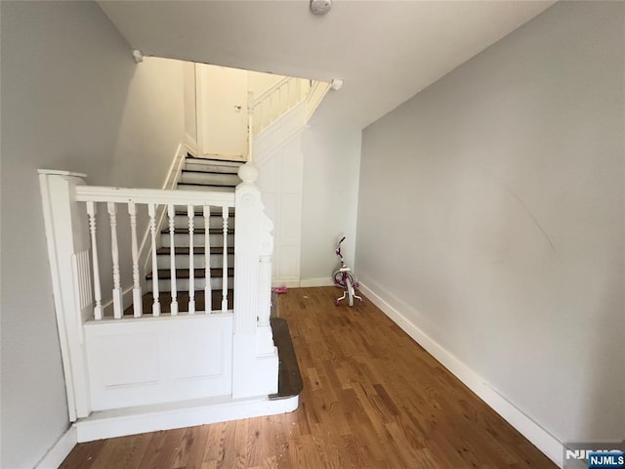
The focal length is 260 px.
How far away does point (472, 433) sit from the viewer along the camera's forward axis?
4.58 ft

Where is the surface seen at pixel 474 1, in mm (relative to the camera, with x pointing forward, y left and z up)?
(1264, -787, 1134)

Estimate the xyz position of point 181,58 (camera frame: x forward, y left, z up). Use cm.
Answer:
(199, 101, 135)

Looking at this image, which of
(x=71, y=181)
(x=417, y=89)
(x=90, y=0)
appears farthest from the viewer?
(x=417, y=89)

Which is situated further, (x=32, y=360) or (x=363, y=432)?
(x=363, y=432)

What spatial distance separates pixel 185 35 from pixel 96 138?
2.81 feet

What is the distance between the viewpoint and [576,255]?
46.2 inches

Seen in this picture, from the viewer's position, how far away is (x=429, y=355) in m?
2.08

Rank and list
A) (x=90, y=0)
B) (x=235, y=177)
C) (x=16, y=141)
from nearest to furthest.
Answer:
(x=16, y=141), (x=90, y=0), (x=235, y=177)

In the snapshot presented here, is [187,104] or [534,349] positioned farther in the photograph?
[187,104]

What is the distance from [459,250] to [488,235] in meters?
0.25

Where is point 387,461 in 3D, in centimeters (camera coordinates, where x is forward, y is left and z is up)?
(123, -35, -108)

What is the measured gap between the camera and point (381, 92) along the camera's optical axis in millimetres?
2365

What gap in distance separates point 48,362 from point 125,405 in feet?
1.43

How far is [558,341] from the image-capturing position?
1.24 metres

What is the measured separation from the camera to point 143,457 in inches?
47.5

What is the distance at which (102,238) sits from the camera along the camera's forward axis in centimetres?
174

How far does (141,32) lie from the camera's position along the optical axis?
168 cm

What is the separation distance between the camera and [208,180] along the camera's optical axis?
347 cm

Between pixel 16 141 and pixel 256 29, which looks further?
pixel 256 29

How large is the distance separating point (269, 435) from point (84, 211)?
4.88ft

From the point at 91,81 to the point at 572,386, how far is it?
2.94m

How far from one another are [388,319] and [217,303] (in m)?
1.69
